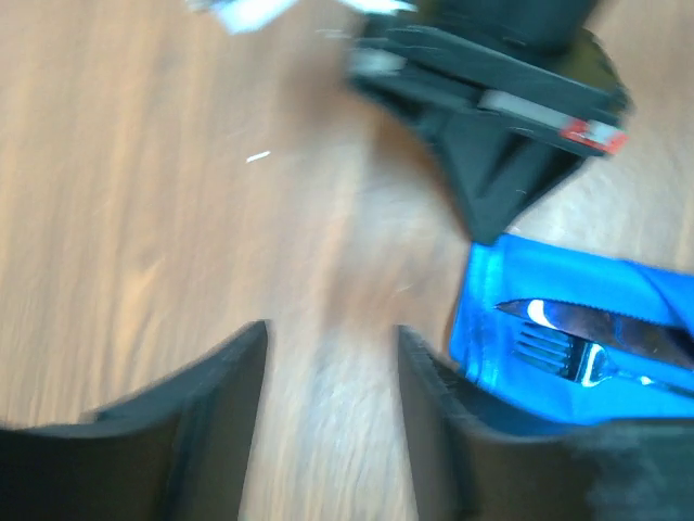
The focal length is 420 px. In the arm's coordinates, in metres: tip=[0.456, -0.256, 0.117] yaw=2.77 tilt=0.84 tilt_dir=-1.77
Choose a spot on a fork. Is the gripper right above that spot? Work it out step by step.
Fork: pixel (569, 357)
Where the gripper would land: (369, 303)
Gap right in the picture ≈ 0.106 m
Gap up in the picture ≈ -0.025 m
Picture right, in the arm's axes = (cos(yaw), sin(yaw)) = (cos(2.77), sin(2.77)) = (-0.932, 0.363)
Picture up, in the arm's axes = (-sin(yaw), cos(yaw)) = (-0.363, -0.932)
Move = gap right * picture right + gap up * picture up = 0.106 * (-0.932, 0.363) + (-0.025) * (-0.363, -0.932) = (-0.090, 0.062) m
New position = tip + move = (0.456, -0.256) + (-0.090, 0.062) = (0.366, -0.194) m
Length of the move = sqrt((-0.090)^2 + 0.062^2) = 0.109 m
Lined up (within 0.02 m)? 0.109 >= 0.02, so no
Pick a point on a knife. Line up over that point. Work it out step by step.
Knife: pixel (666, 344)
Where the gripper would land: (369, 303)
Gap right in the picture ≈ 0.153 m
Gap up in the picture ≈ -0.016 m
Picture right, in the arm's axes = (cos(yaw), sin(yaw)) = (cos(2.77), sin(2.77)) = (-0.932, 0.363)
Picture up, in the arm's axes = (-sin(yaw), cos(yaw)) = (-0.363, -0.932)
Move = gap right * picture right + gap up * picture up = 0.153 * (-0.932, 0.363) + (-0.016) * (-0.363, -0.932) = (-0.137, 0.070) m
New position = tip + move = (0.456, -0.256) + (-0.137, 0.070) = (0.319, -0.186) m
Length of the move = sqrt((-0.137)^2 + 0.070^2) = 0.154 m
Lined up before moving (within 0.02 m)? 0.154 >= 0.02, so no
